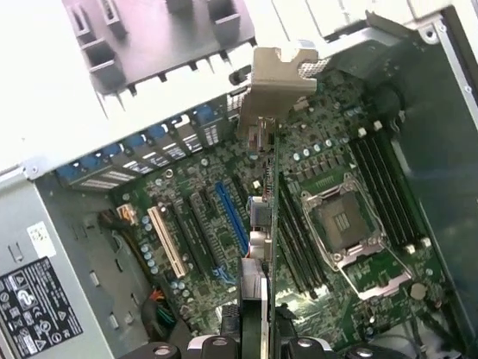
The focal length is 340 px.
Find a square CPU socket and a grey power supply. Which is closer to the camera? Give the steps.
Square CPU socket: at (341, 217), depth ≈ 40.3 cm
Grey power supply: at (34, 285), depth ≈ 25.2 cm
Compare the depths: 25.2 < 40.3
Answer: grey power supply
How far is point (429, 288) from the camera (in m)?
0.401
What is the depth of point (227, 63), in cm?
41.9
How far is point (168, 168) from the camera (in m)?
0.399
